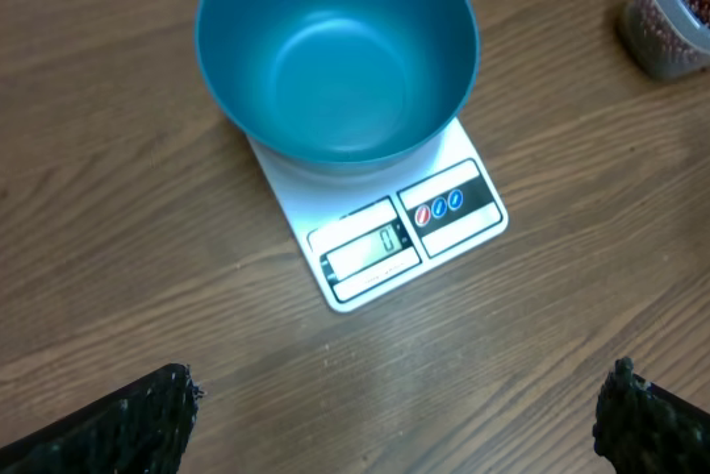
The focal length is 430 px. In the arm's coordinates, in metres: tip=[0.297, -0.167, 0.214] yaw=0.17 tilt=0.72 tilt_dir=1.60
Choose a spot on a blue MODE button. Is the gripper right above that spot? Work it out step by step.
Blue MODE button: at (456, 196)
Going straight down, the gripper lands at: (362, 361)
Error right in the image ≈ 0.066 m
Error up in the image ≈ 0.122 m
Image right, in the arm's axes = (cos(yaw), sin(yaw)) = (cos(0.17), sin(0.17)) = (0.986, 0.169)
Image up, in the arm's axes = (-sin(yaw), cos(yaw)) = (-0.169, 0.986)
Move = error right × image right + error up × image up = 0.066 × (0.986, 0.169) + 0.122 × (-0.169, 0.986) = (0.044, 0.131) m
Target = tip + move = (0.297, -0.167) + (0.044, 0.131) = (0.341, -0.036) m
Distance to move = √(0.044² + 0.131²) = 0.138 m
Lined up (within 0.02 m)? 0.138 ≥ 0.02, so no
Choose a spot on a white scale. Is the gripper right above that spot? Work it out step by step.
White scale: at (389, 221)
Going straight down, the gripper lands at: (362, 361)
Error right in the image ≈ 0.015 m
Error up in the image ≈ 0.100 m
Image right, in the arm's axes = (cos(yaw), sin(yaw)) = (cos(0.17), sin(0.17)) = (0.986, 0.169)
Image up, in the arm's axes = (-sin(yaw), cos(yaw)) = (-0.169, 0.986)
Move = error right × image right + error up × image up = 0.015 × (0.986, 0.169) + 0.100 × (-0.169, 0.986) = (-0.002, 0.101) m
Target = tip + move = (0.297, -0.167) + (-0.002, 0.101) = (0.295, -0.066) m
Distance to move = √((-0.002)² + 0.101²) = 0.101 m
Lined up (within 0.02 m)? 0.101 ≥ 0.02, so no
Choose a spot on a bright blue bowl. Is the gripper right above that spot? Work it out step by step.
Bright blue bowl: at (339, 77)
Going straight down, the gripper lands at: (362, 361)
Error right in the image ≈ -0.025 m
Error up in the image ≈ 0.200 m
Image right, in the arm's axes = (cos(yaw), sin(yaw)) = (cos(0.17), sin(0.17)) = (0.986, 0.169)
Image up, in the arm's axes = (-sin(yaw), cos(yaw)) = (-0.169, 0.986)
Move = error right × image right + error up × image up = -0.025 × (0.986, 0.169) + 0.200 × (-0.169, 0.986) = (-0.058, 0.193) m
Target = tip + move = (0.297, -0.167) + (-0.058, 0.193) = (0.239, 0.026) m
Distance to move = √((-0.058)² + 0.193²) = 0.202 m
Lined up (within 0.02 m)? 0.202 ≥ 0.02, so no
